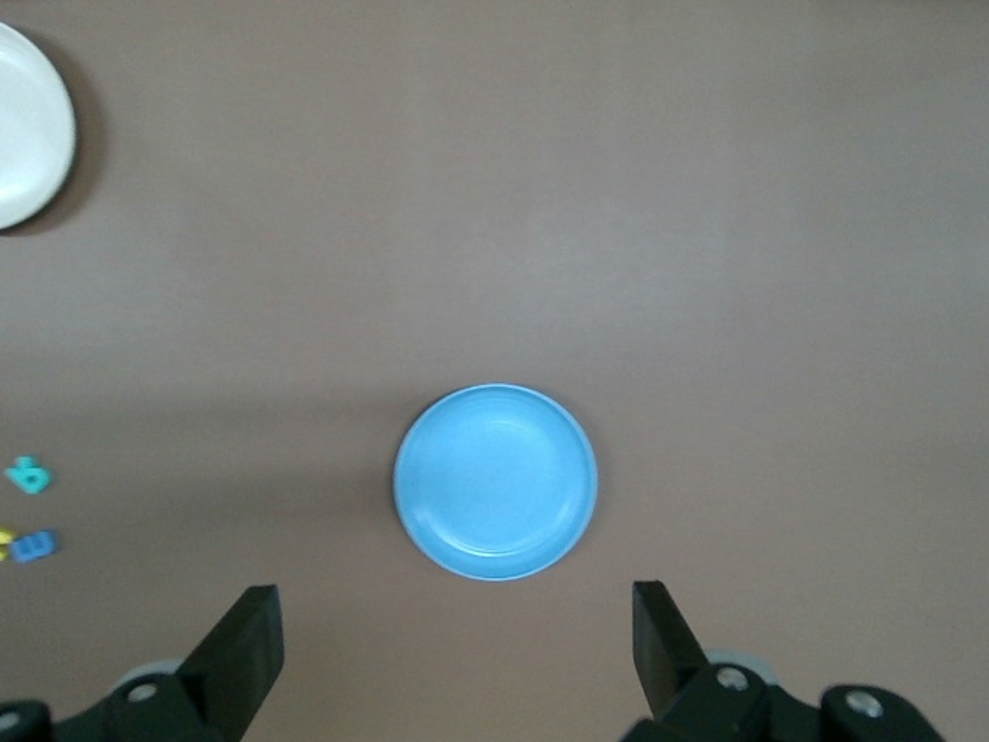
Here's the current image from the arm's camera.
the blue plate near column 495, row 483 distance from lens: 0.603 metres
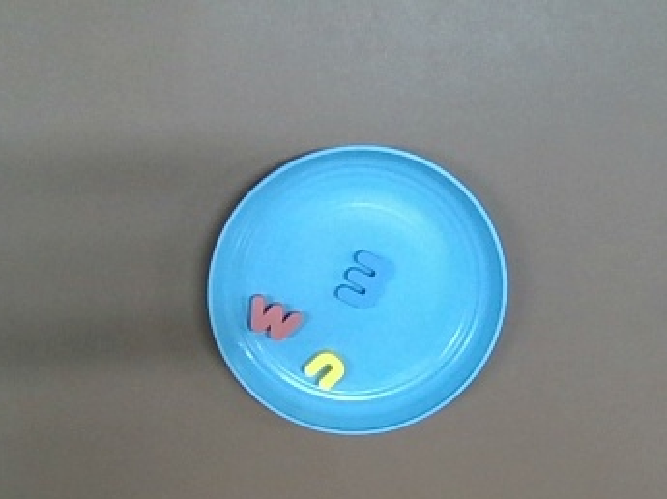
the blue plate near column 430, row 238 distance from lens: 0.502 metres
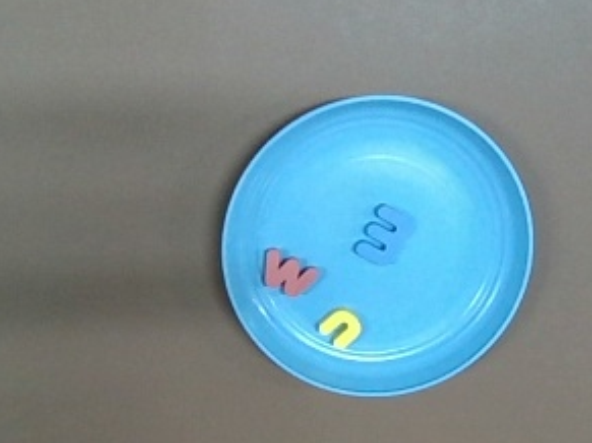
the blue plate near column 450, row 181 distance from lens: 0.504 metres
